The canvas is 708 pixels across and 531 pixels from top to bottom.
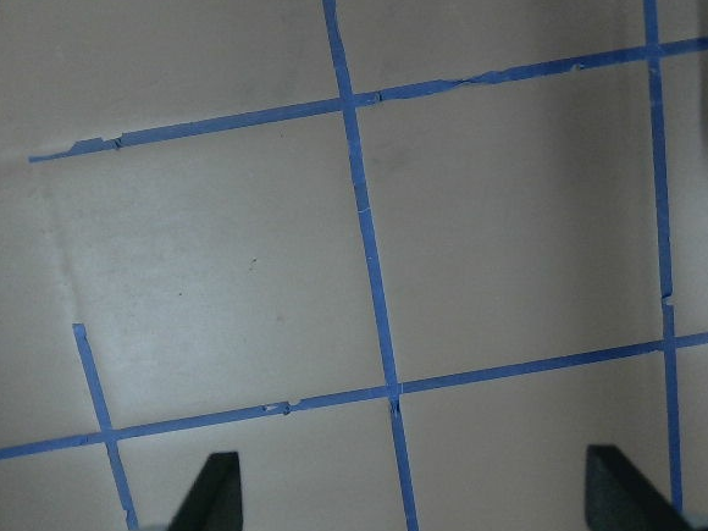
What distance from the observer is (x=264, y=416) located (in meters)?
0.489

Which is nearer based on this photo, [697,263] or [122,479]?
[697,263]

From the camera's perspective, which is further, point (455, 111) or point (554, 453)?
point (554, 453)

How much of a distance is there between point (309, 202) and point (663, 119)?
0.285 metres

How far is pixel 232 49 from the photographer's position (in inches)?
16.72

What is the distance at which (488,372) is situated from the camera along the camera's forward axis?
482 mm

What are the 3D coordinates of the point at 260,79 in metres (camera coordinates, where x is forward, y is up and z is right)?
(0.430, 0.141, -0.071)

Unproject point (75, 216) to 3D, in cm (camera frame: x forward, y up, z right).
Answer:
(45.1, 3.8, -21.9)

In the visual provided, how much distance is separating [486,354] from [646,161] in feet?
0.660

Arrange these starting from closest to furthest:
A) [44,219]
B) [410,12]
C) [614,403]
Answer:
[410,12]
[44,219]
[614,403]

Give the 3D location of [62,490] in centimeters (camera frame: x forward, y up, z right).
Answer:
(50.3, -19.6, -25.4)

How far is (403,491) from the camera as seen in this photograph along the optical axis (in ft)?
1.659

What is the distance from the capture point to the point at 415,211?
0.452 m

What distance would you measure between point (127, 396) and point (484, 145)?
359mm

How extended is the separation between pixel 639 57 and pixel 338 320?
0.312 meters

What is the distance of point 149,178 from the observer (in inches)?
17.53

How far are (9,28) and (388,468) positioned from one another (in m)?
0.461

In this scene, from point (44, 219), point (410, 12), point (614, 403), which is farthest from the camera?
point (614, 403)

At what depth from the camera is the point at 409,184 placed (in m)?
0.447

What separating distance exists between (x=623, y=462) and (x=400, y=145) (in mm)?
340

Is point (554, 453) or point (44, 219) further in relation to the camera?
point (554, 453)

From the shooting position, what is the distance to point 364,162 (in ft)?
1.455

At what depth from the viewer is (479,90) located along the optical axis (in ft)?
1.416
